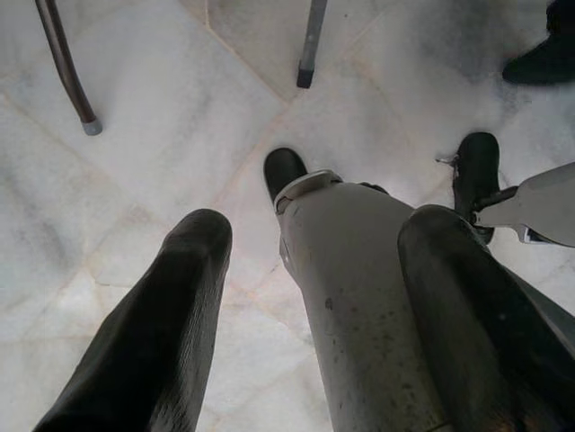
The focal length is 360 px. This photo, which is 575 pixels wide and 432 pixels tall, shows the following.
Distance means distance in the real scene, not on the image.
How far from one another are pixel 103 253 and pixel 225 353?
10.68 inches

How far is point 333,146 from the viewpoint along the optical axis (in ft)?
1.87

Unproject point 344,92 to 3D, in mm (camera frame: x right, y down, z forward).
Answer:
(87, -194, 554)

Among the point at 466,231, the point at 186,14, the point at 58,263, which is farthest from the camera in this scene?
the point at 58,263

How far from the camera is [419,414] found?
0.245ft

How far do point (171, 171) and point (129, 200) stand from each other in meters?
0.08

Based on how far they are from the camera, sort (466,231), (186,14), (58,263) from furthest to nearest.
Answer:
1. (58,263)
2. (186,14)
3. (466,231)

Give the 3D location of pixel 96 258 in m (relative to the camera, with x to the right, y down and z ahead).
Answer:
(-0.321, 0.069, 0.596)

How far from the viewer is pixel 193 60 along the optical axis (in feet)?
1.76

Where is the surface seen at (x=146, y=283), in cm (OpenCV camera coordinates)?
(-2.6, 1.2, 6.6)

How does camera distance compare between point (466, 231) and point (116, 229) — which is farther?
point (116, 229)

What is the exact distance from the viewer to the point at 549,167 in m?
0.59

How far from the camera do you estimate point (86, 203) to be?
0.58 meters

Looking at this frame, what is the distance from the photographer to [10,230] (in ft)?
1.90

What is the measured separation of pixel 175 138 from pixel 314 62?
240 mm

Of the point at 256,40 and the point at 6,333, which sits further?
the point at 6,333

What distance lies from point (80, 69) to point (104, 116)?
0.07m

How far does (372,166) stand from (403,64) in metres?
0.16

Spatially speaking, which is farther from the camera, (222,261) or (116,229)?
(116,229)

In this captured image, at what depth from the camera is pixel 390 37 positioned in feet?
1.77

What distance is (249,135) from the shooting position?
22.14 inches

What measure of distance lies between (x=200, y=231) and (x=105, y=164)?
21.87 inches

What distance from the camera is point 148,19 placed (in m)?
0.52
